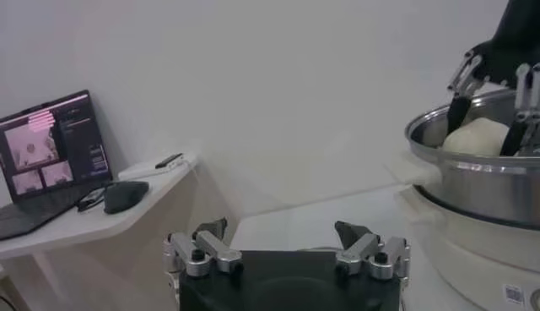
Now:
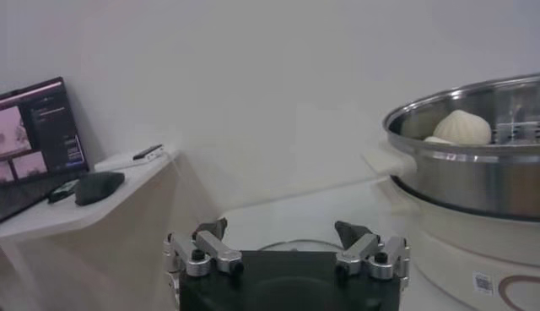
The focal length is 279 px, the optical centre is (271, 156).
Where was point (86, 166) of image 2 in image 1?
[110, 174]
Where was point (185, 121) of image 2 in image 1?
[204, 130]
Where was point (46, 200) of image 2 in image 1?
[76, 208]
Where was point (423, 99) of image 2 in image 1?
[445, 106]
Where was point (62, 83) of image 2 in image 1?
[88, 95]
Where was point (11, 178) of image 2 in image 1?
[40, 187]
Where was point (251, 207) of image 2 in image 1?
[269, 214]
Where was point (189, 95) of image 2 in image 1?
[208, 105]
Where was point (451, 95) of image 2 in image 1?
[474, 102]
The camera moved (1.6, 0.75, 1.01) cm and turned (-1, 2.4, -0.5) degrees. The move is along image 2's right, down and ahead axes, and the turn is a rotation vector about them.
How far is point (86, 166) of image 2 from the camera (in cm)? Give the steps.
Match in image 1: (110, 174)
Lens distortion: small
With the camera's turn undone = (110, 174) rotated by (1, -2.4, 0.5) degrees = (94, 168)
Parallax in x = 94 - 86 = 8 px, too small to triangulate
Estimated depth ≈ 73.6 cm
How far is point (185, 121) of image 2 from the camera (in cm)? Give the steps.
Match in image 1: (204, 130)
Lens distortion: small
With the camera's turn undone = (204, 130) rotated by (1, -2.4, 0.5) degrees = (192, 124)
Parallax in x = 192 - 185 = 7 px, too small to triangulate
Estimated depth ≈ 72.0 cm
